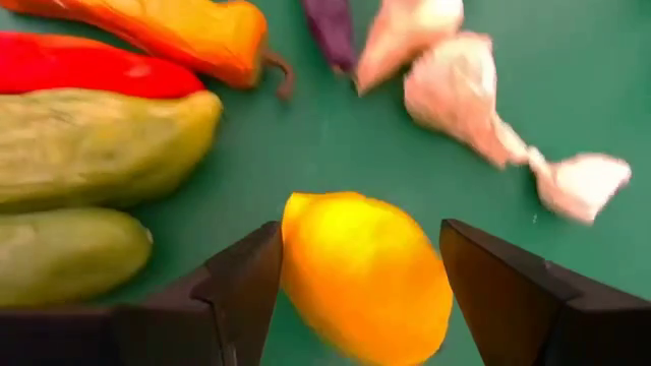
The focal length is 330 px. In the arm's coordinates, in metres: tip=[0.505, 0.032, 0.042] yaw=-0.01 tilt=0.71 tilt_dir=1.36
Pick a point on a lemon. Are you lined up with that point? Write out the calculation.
Lemon: at (367, 275)
Spot straight below the gripper: (355, 239)
Gap right in the image ~ 0.003 m
Gap up in the image ~ -0.011 m
Image right, in the arm's axes = (cos(yaw), sin(yaw)) = (cos(-0.01), sin(-0.01)) = (1.000, -0.010)
Image up, in the arm's axes = (-sin(yaw), cos(yaw)) = (0.010, 1.000)
Move = gap right * image right + gap up * image up = 0.003 * (1.000, -0.010) + (-0.011) * (0.010, 1.000) = (0.003, -0.011) m
Target = tip + move = (0.505, 0.032) + (0.003, -0.011) = (0.508, 0.021) m
Distance to move = sqrt(0.003**2 + (-0.011)**2) = 0.011 m
Lined up (within 0.02 m)? 0.011 < 0.02, so yes
